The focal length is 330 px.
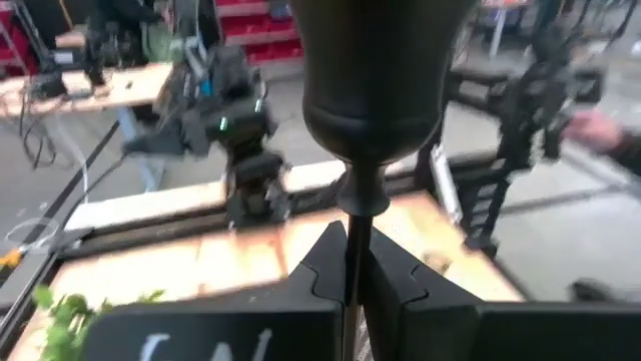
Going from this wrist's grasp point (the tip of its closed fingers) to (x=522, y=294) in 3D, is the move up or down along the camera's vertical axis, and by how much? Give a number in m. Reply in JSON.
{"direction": "down", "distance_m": 0.149}

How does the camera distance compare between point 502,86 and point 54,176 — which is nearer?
point 502,86

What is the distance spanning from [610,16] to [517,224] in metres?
4.20

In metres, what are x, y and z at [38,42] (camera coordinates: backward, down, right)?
(-3.532, -1.550, -3.129)

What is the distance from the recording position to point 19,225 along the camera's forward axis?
2.03 meters

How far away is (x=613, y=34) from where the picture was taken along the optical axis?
4.17m

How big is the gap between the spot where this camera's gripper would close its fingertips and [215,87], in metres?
0.46

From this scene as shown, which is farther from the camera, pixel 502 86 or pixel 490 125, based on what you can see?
pixel 490 125

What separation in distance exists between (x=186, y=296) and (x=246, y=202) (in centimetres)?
19.3

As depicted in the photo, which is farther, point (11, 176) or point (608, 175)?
point (11, 176)

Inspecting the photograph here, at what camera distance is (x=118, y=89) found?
1.75m

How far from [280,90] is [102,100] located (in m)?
2.65

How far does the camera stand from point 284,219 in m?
0.64

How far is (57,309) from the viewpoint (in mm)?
320

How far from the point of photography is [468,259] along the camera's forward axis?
0.55 metres

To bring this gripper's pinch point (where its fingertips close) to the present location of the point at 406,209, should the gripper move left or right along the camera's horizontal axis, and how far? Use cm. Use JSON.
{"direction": "right", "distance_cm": 16.2}

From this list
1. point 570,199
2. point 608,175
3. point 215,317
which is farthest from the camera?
point 608,175

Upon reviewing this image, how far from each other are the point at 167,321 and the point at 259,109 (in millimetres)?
488

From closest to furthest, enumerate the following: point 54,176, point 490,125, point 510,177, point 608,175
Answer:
point 510,177, point 608,175, point 54,176, point 490,125

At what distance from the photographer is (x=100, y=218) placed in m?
0.68

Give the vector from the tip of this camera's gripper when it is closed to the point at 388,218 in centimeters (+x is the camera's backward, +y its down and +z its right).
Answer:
(-54.3, 5.0, 12.0)

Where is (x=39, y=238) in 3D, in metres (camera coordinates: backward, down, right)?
(-1.917, 0.325, -1.695)

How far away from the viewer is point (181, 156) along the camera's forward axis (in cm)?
43.9

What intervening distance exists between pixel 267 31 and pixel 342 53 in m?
4.77

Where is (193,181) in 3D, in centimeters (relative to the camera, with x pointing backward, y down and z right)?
(-239.3, -2.0, -95.7)

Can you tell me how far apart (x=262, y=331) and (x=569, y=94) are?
26.39 inches

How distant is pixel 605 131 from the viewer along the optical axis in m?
0.61
